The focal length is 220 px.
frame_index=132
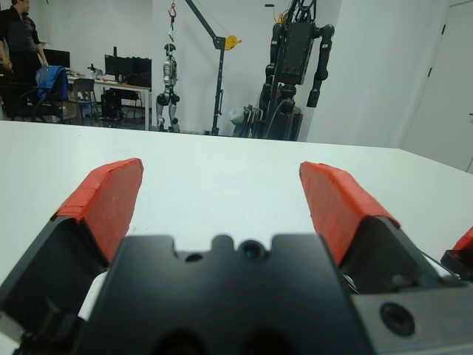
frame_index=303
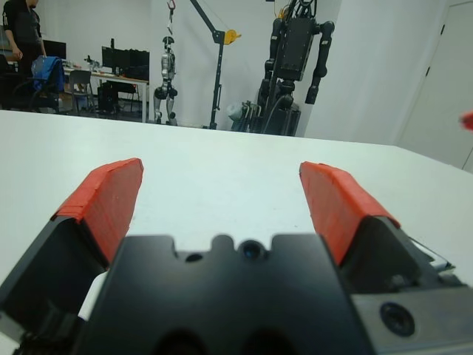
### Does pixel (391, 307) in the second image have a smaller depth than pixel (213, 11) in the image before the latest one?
yes

